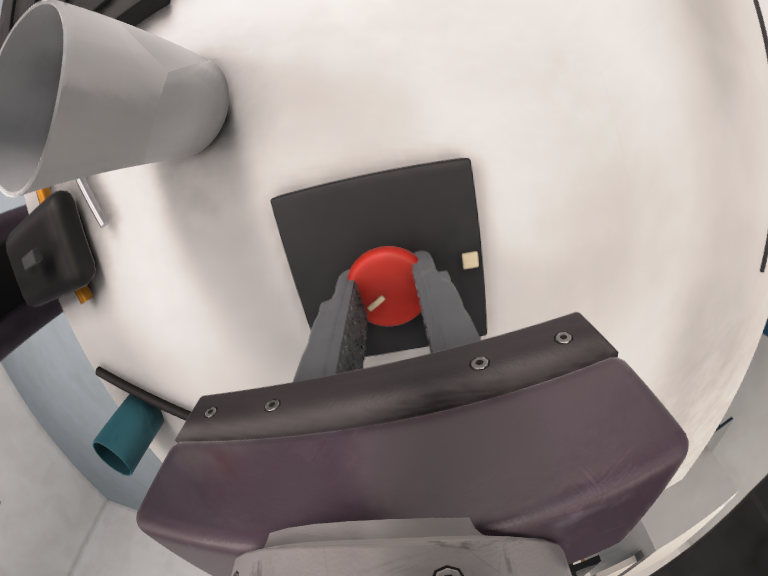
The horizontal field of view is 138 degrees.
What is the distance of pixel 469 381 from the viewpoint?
0.063 metres

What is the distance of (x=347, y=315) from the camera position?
13.2 centimetres

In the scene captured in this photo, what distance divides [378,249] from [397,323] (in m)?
0.043

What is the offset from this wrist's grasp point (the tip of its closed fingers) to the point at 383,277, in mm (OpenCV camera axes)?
(-3, -1, -20)

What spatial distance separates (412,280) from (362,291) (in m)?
0.027

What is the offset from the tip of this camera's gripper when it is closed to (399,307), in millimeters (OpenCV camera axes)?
(6, 15, -13)

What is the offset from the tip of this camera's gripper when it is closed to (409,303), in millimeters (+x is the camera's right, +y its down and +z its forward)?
(11, 13, -14)

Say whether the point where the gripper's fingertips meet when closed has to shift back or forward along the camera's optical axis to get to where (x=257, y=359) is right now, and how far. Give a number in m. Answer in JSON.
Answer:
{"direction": "forward", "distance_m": 0.054}

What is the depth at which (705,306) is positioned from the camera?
224 mm

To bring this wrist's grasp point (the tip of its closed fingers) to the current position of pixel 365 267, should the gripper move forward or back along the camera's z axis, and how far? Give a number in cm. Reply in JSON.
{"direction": "back", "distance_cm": 2.2}

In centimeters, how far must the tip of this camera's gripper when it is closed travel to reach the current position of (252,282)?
9.9

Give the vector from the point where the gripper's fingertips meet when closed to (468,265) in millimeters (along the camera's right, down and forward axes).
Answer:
(49, -9, 4)

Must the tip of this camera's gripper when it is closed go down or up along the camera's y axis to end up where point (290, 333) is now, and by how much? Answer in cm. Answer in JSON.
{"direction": "down", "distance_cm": 3.9}

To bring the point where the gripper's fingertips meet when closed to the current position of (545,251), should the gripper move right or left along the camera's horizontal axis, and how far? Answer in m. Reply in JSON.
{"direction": "right", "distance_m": 0.110}

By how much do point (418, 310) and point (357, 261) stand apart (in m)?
0.043

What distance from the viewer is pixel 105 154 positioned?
0.086 meters

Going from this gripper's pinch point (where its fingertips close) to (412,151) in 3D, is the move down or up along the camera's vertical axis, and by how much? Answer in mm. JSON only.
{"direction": "up", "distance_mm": 76}

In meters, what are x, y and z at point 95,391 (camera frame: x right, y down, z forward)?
(-1.782, 0.639, 1.324)

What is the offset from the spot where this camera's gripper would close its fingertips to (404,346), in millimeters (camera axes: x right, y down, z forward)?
(11, 45, 31)

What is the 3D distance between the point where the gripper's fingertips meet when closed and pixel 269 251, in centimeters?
8.3
